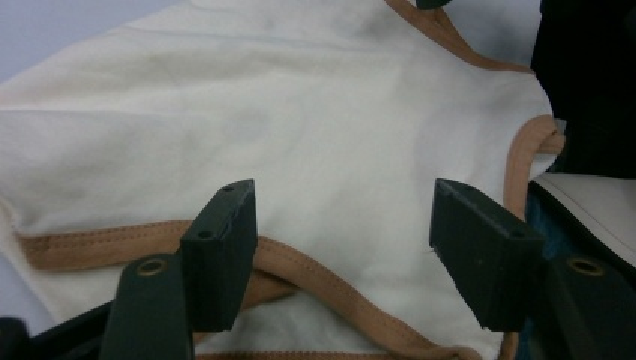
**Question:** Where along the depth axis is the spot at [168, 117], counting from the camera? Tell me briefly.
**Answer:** 0.149 m or so.

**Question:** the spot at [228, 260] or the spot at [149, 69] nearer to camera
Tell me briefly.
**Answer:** Looks like the spot at [228, 260].

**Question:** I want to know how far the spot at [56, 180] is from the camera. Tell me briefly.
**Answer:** About 0.123 m from the camera.

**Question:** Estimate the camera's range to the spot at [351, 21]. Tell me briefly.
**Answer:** Roughly 0.227 m.

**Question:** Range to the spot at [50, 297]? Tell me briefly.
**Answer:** About 0.103 m from the camera.

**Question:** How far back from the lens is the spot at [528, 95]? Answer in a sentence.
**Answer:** The depth is 0.221 m.

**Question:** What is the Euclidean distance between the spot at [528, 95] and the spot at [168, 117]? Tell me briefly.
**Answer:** Somewhere around 0.226 m.

